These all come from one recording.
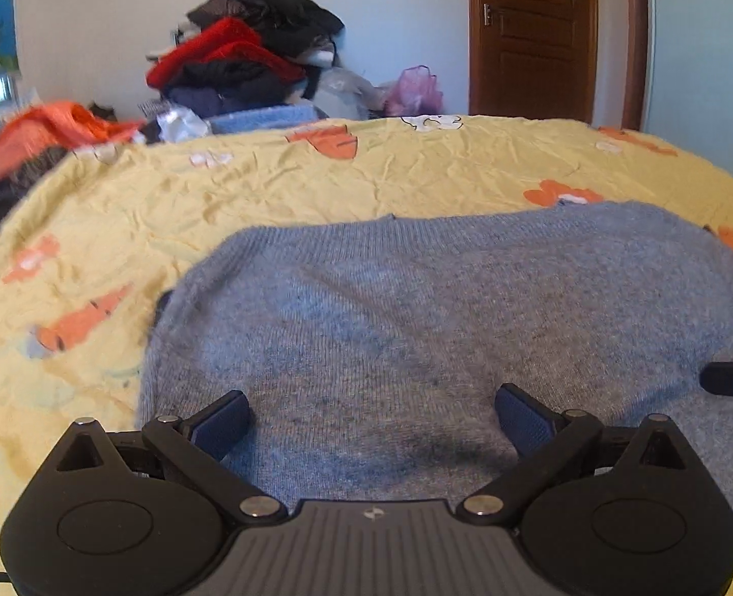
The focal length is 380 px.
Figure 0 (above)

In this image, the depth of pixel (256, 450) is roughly 13.4 cm.
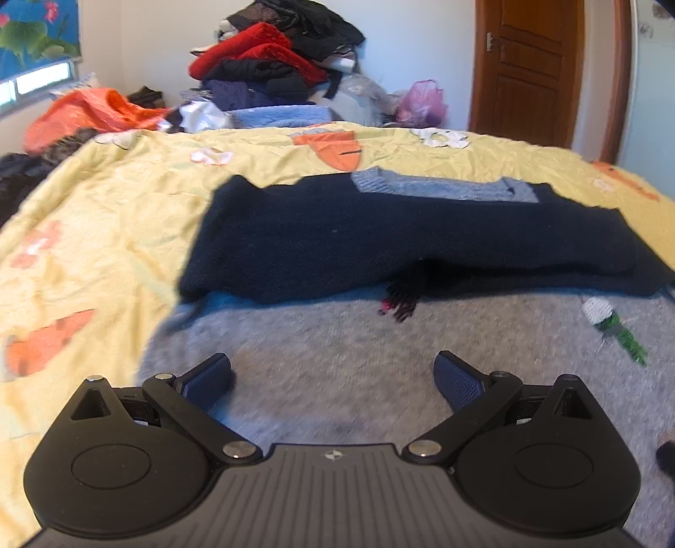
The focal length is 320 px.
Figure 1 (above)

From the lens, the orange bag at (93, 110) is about 52.1 cm away.
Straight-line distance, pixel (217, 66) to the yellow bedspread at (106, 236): 144.8 cm.
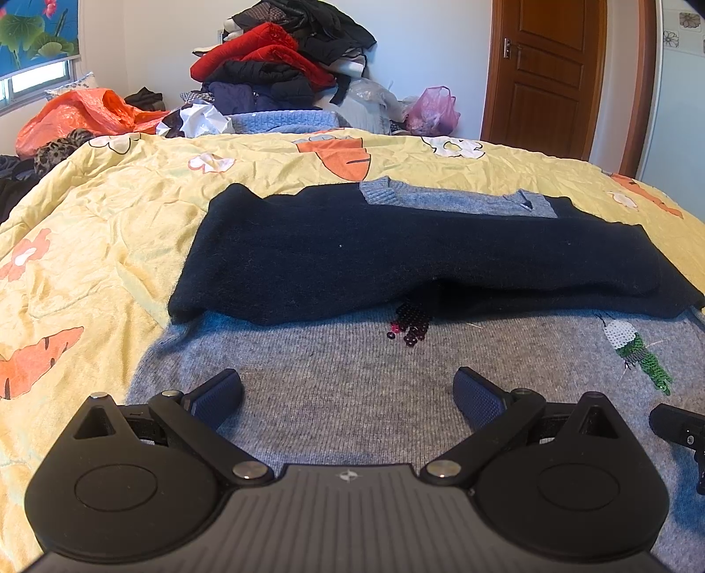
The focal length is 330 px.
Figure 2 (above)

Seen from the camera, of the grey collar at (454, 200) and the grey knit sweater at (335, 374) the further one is the grey collar.
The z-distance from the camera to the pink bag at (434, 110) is 160.0 cm.
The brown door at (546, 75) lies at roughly 153.8 cm from the camera.
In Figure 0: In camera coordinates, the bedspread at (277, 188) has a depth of 36.4 cm.
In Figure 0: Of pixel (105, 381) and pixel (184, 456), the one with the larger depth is pixel (105, 381).
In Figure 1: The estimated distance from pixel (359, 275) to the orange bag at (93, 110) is 80.9 cm.
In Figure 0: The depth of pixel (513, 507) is 5.7 cm.
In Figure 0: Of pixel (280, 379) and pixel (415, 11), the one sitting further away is pixel (415, 11).
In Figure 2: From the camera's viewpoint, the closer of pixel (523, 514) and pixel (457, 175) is pixel (523, 514).
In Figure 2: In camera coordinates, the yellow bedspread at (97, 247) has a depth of 23.3 cm.
